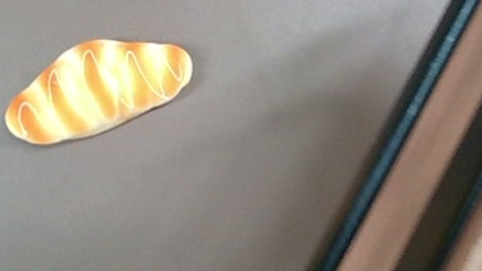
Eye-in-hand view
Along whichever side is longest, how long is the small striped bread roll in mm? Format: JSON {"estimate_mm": 129}
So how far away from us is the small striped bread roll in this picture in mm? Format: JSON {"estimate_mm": 405}
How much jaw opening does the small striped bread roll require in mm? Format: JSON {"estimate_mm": 60}
